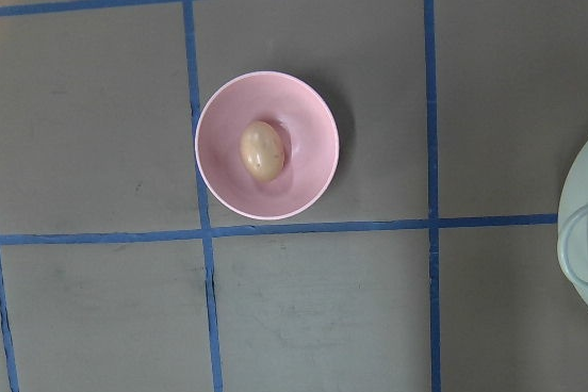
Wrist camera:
**Tell me the width of the egg at (262, 148) in the real world.**
0.053 metres

**From the camera, how far is the egg at (262, 148)?**
0.473 metres

